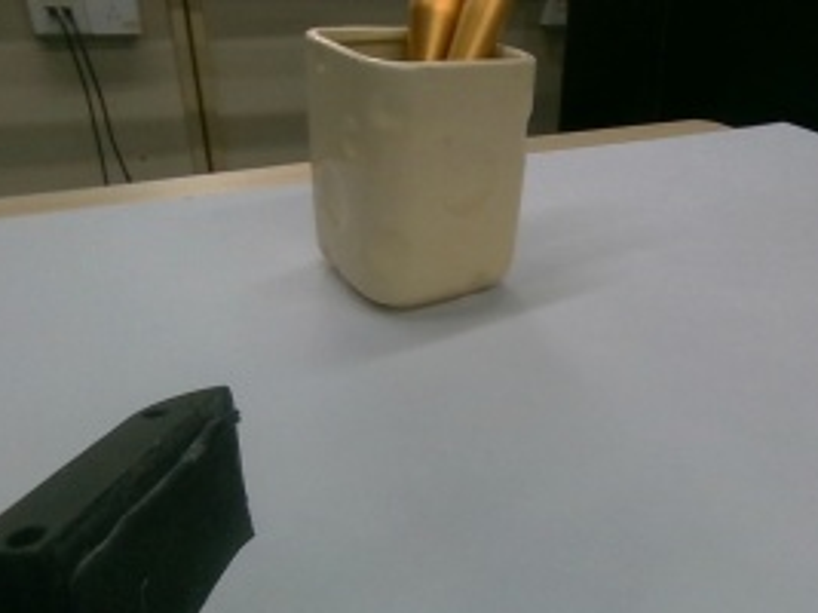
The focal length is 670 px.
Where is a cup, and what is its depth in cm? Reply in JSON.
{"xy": [418, 124], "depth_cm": 25.8}
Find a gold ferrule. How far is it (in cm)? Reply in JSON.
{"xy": [467, 41], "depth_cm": 29.5}
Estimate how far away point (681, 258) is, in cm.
38.8
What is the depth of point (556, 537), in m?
0.206
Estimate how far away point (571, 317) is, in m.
0.321
